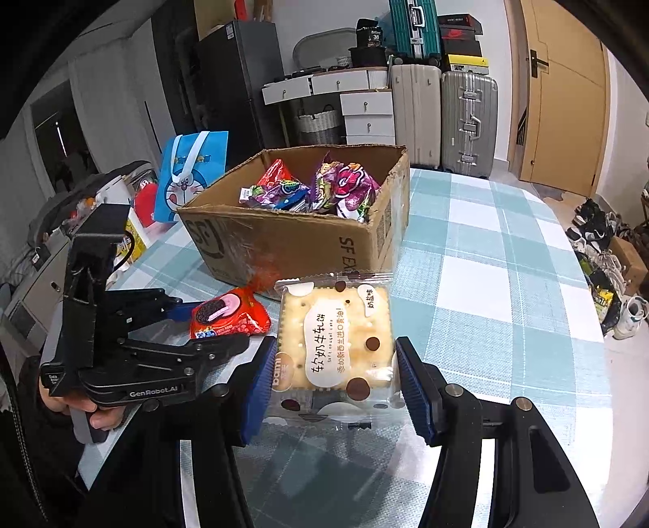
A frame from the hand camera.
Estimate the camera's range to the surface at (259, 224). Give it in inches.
Around 7.0 in.
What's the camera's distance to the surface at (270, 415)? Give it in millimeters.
That's 104 mm.
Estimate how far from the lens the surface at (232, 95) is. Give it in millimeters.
1798 mm or so.
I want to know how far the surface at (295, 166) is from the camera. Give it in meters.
About 0.318 m.
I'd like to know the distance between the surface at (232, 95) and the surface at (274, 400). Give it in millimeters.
Estimated: 2737 mm.
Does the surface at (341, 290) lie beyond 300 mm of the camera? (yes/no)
No
